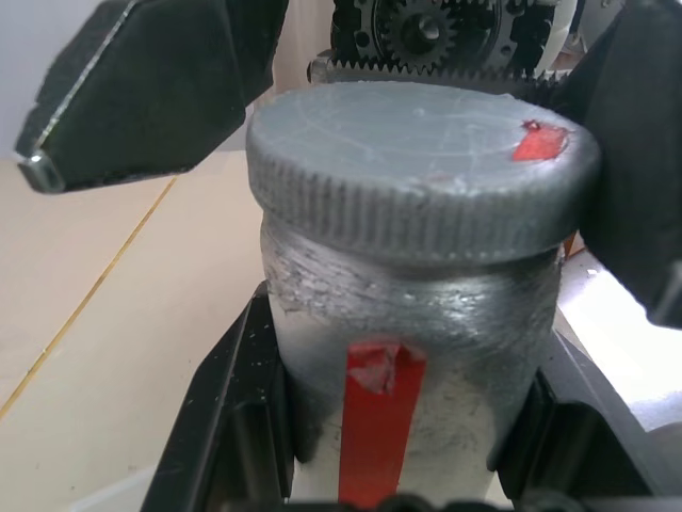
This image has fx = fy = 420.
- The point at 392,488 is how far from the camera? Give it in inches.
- About 2.6in from the camera.
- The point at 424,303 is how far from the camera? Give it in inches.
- About 2.0in from the camera.
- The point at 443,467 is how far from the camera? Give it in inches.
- About 2.5in from the camera.
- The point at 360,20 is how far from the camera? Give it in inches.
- About 3.8in from the camera.
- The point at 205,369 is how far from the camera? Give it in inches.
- About 2.5in from the camera.
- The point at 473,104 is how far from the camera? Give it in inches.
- About 2.5in from the camera.
